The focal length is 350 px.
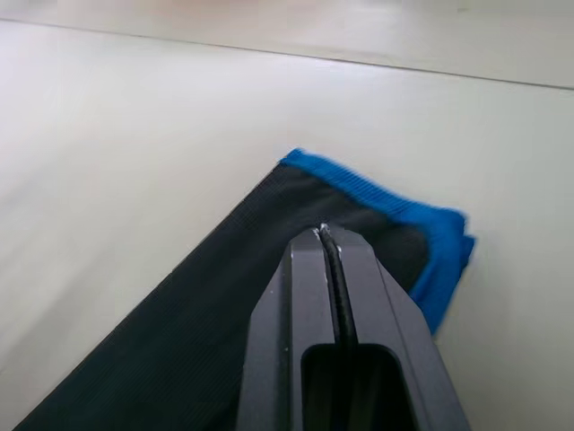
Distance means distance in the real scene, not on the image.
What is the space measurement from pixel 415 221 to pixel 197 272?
3.11 inches

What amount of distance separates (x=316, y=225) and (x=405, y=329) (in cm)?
6.5

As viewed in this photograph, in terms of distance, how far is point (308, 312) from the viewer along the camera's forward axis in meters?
0.062

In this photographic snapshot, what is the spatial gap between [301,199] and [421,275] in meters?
0.049

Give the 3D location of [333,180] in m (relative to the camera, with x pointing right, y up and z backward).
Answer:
(0.017, 0.013, -0.132)

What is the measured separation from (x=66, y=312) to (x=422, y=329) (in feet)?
0.460

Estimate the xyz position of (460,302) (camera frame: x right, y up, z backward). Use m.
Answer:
(0.049, -0.024, -0.099)

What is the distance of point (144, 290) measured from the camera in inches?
5.10

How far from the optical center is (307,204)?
5.07 inches

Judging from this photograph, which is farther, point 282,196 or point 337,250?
point 282,196

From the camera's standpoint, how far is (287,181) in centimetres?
13.6

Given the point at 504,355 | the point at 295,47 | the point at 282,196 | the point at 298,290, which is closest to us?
the point at 298,290

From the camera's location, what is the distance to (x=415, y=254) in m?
0.109

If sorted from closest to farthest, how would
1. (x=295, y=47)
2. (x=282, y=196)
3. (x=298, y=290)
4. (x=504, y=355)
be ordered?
(x=298, y=290), (x=504, y=355), (x=282, y=196), (x=295, y=47)

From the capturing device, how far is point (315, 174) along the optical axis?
0.443 ft

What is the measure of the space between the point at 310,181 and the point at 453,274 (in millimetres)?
58

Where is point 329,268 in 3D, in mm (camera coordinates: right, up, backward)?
(8, -11, -72)

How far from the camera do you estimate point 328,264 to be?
0.073m

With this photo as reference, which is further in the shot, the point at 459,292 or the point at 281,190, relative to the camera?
the point at 281,190

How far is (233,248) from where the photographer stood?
0.424 ft

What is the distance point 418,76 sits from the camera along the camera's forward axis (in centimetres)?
17.6

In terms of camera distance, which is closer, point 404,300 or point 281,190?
point 404,300
